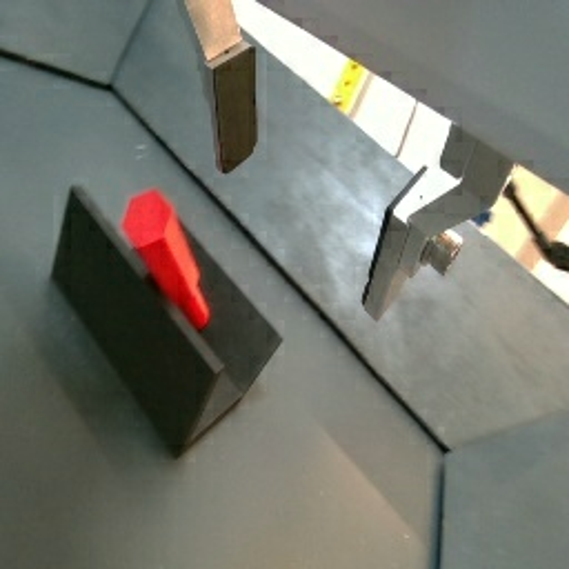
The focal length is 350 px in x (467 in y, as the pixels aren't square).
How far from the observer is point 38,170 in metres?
0.277

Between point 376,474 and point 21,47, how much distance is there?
19.25 inches

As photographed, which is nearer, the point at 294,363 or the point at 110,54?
the point at 294,363

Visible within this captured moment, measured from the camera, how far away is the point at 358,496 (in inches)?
9.29

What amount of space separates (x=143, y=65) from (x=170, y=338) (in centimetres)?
44.7

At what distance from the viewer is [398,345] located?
373mm

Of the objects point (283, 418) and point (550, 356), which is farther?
point (550, 356)

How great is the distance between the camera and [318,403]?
0.925ft

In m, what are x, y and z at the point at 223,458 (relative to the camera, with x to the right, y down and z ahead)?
(-0.031, 0.073, 0.196)

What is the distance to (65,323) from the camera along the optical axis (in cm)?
19.6

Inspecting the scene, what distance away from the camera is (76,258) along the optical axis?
0.199 m

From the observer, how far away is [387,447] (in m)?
0.295

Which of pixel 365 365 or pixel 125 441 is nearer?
pixel 125 441

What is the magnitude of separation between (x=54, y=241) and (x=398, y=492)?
0.930 feet

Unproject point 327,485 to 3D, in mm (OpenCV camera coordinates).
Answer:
(33, 97, 227)

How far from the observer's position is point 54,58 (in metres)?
0.416

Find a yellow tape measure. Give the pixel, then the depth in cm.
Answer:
(350,85), 52.5 cm

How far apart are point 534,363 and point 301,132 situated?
0.342 m
